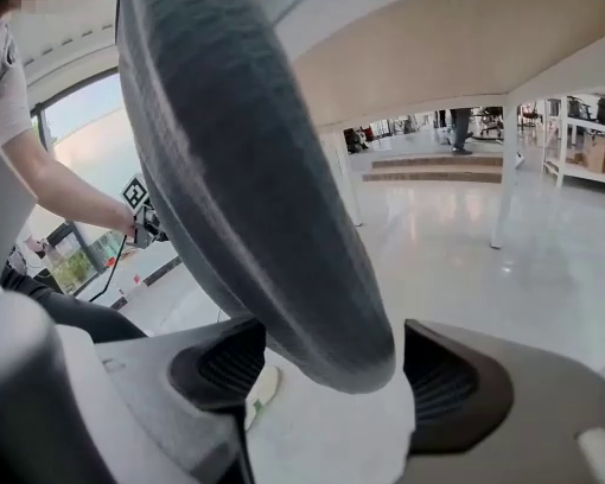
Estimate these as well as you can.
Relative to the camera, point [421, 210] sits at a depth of 1.174 metres.
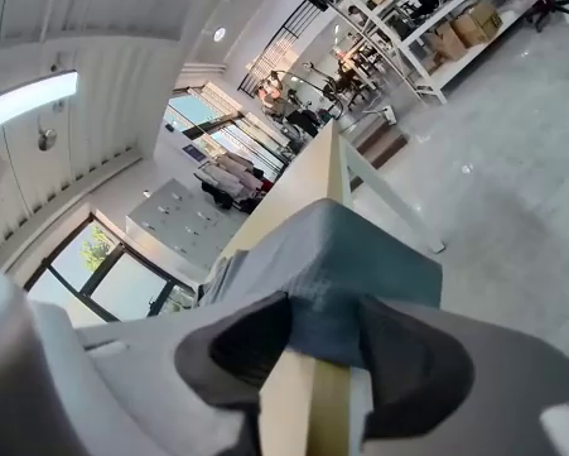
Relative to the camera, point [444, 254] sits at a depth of 0.687 metres.
